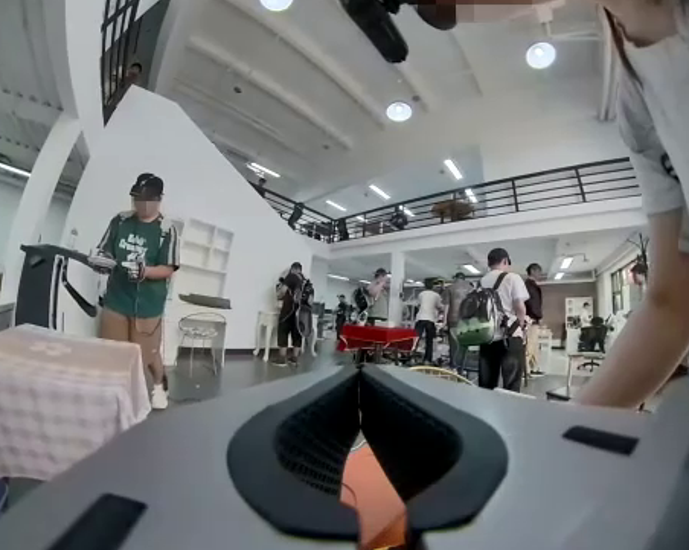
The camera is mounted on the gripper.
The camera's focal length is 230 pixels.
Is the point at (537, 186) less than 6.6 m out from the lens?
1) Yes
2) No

1

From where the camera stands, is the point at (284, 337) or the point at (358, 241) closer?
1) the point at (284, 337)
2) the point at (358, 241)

1

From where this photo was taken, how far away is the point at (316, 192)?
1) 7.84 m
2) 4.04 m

1

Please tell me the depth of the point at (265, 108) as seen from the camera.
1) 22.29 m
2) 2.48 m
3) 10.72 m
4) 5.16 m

4

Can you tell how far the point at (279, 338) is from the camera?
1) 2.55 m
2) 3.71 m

2

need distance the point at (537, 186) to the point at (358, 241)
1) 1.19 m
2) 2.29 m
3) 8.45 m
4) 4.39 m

4

